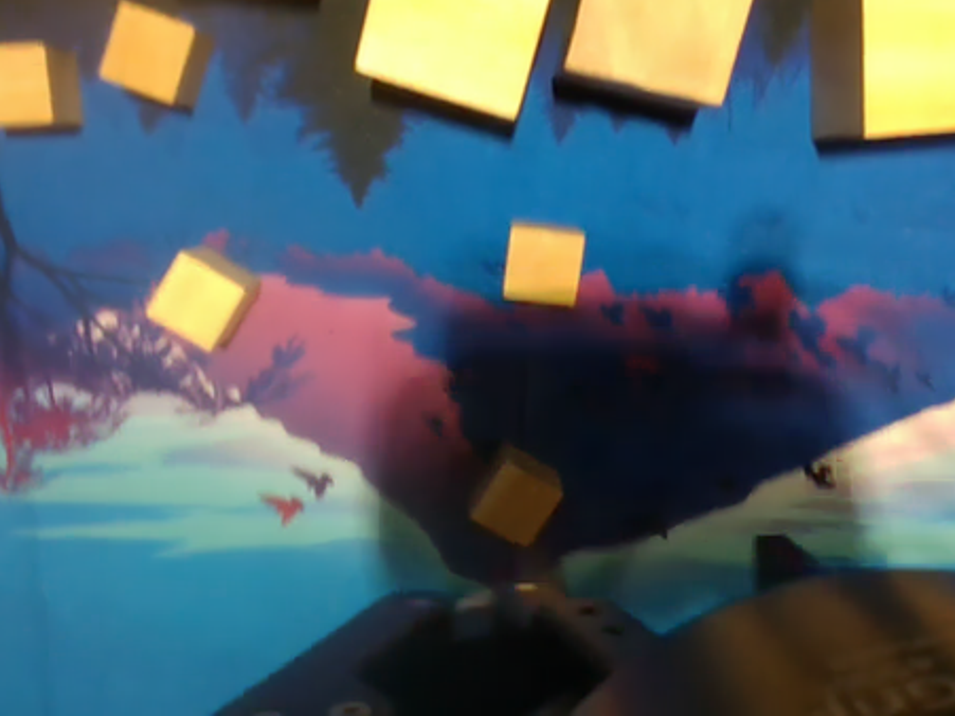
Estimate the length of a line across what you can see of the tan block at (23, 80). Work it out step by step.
Physical size ≈ 3.1 cm
Opposite edges: (23, 43), (23, 128)
Apparent size = 128 - 43 = 85 px
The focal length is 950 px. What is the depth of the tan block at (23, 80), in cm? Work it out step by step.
Depth = focal length · physical size / apparent size = 950 · 3.1 / 85 = 34.6 cm
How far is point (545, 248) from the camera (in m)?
0.383
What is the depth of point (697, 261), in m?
0.414
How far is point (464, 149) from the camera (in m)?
0.402
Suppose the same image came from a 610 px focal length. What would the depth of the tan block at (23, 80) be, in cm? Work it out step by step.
Depth = focal length · physical size / apparent size = 610 · 3.1 / 85 = 22.2 cm
